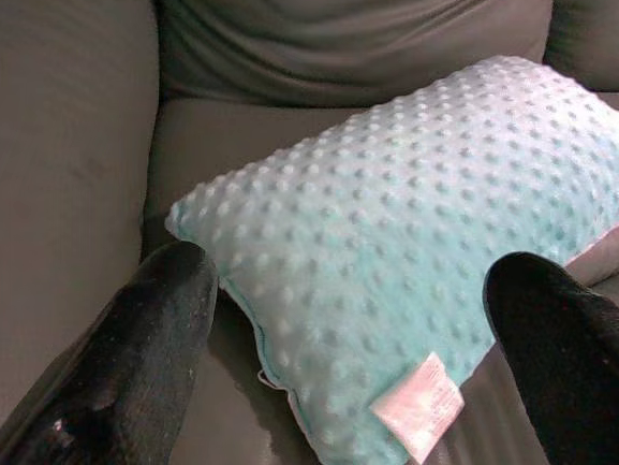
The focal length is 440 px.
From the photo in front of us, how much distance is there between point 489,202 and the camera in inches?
12.58

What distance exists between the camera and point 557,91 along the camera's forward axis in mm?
402

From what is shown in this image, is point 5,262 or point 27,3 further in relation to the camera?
point 27,3

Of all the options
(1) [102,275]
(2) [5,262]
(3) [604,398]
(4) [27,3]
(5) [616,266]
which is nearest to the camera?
(3) [604,398]

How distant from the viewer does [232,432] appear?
0.289 metres

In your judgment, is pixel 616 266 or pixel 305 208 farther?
pixel 616 266

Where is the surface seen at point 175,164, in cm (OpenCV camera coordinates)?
(-13.7, -7.0, 44.7)

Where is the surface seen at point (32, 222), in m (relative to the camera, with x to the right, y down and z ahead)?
(-0.166, -0.006, 0.261)

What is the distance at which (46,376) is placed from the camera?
0.063m

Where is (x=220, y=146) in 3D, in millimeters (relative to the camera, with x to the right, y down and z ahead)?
(-95, -93, 469)

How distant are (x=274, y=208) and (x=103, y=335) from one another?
24.0 centimetres

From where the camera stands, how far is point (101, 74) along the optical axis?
1.182 feet

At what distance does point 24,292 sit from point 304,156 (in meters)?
0.205

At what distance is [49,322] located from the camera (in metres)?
0.243

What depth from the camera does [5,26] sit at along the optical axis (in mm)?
322

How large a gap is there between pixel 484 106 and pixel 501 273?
323 millimetres

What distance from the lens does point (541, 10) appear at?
22.24 inches

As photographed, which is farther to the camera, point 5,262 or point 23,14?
point 23,14

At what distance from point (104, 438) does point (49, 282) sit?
23.3cm

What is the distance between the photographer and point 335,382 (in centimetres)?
26.1

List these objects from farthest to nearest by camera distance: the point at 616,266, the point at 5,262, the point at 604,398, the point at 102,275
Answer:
the point at 616,266, the point at 102,275, the point at 5,262, the point at 604,398

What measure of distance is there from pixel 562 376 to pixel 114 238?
30.7cm
